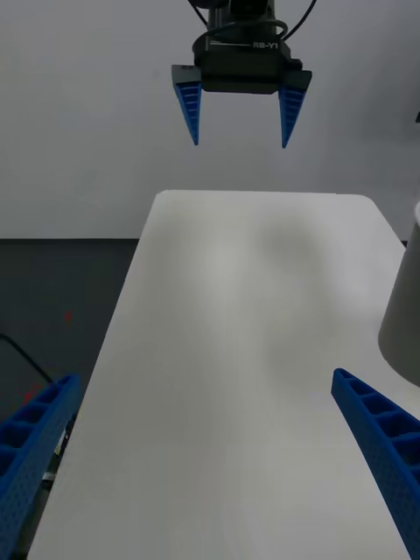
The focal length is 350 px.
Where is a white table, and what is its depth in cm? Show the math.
Position in the image: (245, 351)
Edge pixels: (93, 375), (404, 375)
Size in the image = 404 - 93 = 311 px
Real size ~ 46.1 cm
Distance from the camera = focal length * real size / size in the image = 350 * 46.1 / 311 = 51.9 cm
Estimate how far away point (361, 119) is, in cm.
164.7
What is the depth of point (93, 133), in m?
1.691
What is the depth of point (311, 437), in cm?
44.0
